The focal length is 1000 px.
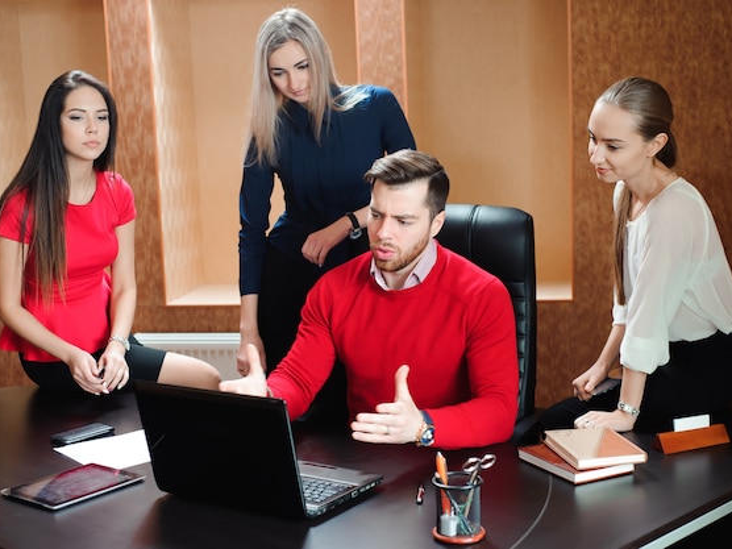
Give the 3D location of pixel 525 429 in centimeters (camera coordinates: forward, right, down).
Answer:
(216, 35, 34)

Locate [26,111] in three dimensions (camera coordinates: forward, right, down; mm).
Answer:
(4613, -1562, -752)

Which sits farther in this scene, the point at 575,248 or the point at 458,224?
the point at 575,248

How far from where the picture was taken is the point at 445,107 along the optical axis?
4.15 metres

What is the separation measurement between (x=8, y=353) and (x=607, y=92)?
10.0 feet

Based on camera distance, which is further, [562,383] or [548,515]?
[562,383]

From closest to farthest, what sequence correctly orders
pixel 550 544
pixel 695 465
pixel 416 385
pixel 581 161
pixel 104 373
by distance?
1. pixel 550 544
2. pixel 695 465
3. pixel 416 385
4. pixel 104 373
5. pixel 581 161

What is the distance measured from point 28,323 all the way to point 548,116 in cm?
221

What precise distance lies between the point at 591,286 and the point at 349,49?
1485mm

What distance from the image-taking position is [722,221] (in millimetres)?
3526

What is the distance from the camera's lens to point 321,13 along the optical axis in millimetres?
4276

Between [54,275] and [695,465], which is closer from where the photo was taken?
[695,465]

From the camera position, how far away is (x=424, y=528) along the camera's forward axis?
1.60 meters

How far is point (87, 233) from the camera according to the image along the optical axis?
2898 millimetres

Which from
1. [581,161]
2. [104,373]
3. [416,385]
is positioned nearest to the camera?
[416,385]

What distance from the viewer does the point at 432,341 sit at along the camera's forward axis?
2209 mm

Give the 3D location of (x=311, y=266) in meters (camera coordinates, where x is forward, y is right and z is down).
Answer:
(2.89, -0.16, -0.02)

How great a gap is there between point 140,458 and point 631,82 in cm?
139

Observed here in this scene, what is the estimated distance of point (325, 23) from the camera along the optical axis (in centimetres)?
428

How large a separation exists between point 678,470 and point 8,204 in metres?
1.95

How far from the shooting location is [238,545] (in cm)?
157

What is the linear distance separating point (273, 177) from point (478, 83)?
1434 mm

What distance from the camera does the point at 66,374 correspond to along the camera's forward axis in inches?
108
